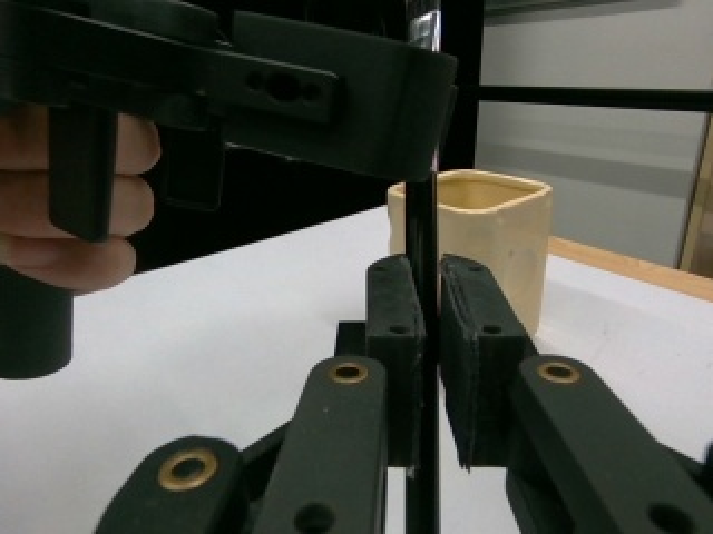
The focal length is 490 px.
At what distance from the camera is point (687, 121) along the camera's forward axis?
1.208m

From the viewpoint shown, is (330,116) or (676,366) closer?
(330,116)

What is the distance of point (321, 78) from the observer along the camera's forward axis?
82mm

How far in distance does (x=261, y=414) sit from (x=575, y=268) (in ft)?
1.020

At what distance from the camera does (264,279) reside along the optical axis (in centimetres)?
45.8

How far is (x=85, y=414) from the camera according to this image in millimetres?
293

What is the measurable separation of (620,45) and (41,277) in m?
1.523

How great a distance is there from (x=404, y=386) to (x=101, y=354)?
0.341m

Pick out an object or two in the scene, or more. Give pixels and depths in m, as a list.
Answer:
- cup (489,243): 0.263 m

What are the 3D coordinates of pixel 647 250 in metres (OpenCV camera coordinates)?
(0.869, -0.050, 1.395)

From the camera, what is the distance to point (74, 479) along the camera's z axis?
0.809 ft

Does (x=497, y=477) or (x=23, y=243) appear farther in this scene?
(x=497, y=477)

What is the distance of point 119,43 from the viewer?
80 mm

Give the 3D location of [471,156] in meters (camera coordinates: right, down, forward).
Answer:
(0.406, -0.389, 1.686)

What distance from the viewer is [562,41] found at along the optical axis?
140.4cm

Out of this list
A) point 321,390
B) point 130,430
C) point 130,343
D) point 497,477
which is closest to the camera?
point 321,390

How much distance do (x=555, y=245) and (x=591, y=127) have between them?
3.574ft

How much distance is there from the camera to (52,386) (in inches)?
12.65
